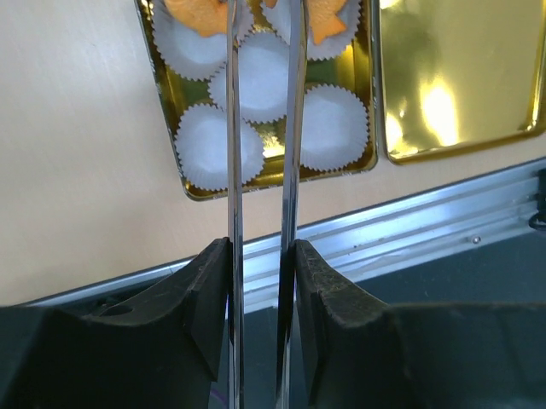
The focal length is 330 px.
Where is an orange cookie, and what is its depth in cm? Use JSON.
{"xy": [206, 16], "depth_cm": 25.7}
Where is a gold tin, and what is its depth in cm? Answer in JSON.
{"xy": [350, 72], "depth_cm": 28.5}
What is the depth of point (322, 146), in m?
0.310
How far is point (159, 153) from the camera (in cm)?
31.9
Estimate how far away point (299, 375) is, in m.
0.443
